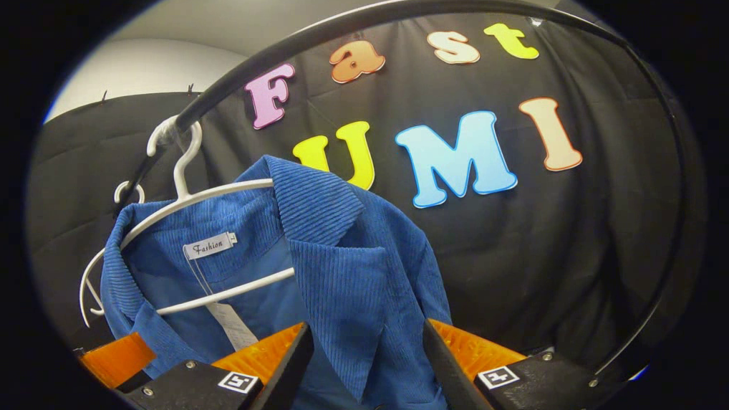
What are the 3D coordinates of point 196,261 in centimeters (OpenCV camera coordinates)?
(-15.4, 5.4, 16.2)

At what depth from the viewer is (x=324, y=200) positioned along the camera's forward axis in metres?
0.181

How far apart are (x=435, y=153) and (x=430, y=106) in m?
0.193

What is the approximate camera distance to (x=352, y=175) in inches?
33.35

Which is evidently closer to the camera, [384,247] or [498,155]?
[384,247]

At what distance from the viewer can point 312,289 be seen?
17.1 centimetres

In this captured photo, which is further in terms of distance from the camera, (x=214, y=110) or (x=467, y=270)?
(x=214, y=110)

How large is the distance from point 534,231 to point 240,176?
2.772ft

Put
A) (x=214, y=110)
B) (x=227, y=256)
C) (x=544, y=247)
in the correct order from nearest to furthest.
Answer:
1. (x=227, y=256)
2. (x=544, y=247)
3. (x=214, y=110)

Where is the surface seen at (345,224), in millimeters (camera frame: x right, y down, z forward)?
(-15, 18, 184)

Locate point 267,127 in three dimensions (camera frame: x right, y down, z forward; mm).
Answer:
(-429, -396, 908)

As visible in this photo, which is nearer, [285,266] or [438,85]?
[285,266]

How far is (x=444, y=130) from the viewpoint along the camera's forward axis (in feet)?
2.320

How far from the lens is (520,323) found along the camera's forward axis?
681 millimetres

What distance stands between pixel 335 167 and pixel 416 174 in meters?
0.306

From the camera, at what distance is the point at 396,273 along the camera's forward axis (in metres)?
0.207

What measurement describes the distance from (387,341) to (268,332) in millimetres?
125

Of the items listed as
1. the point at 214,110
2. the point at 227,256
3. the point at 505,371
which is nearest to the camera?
the point at 505,371

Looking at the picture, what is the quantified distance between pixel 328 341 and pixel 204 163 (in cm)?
117.7

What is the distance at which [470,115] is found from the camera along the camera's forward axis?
65.9 centimetres

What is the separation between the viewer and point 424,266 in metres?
0.240

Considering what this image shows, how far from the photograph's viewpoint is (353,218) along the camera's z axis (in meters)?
0.190

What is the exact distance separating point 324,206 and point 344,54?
929 millimetres
